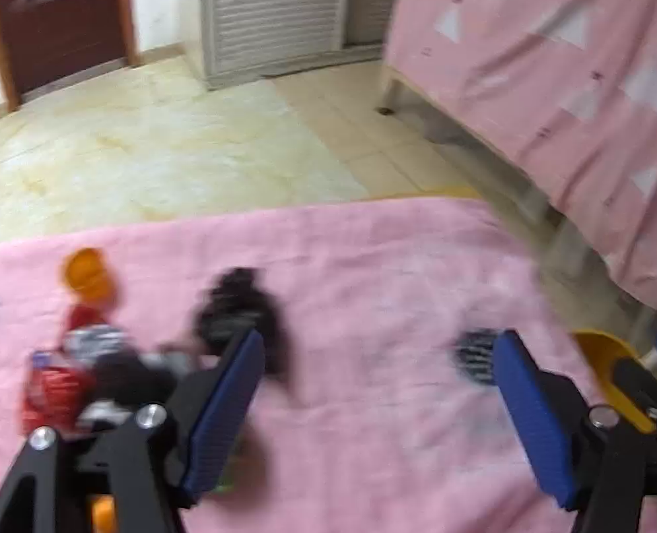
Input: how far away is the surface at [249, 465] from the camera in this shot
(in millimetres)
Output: about 219 mm
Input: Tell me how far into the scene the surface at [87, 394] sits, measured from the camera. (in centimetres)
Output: about 19.3 cm
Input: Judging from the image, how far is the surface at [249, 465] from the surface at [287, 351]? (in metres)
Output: about 0.081 m
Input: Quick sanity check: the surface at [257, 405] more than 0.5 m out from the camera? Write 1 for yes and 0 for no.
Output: 0
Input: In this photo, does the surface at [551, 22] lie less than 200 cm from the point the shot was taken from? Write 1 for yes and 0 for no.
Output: 1
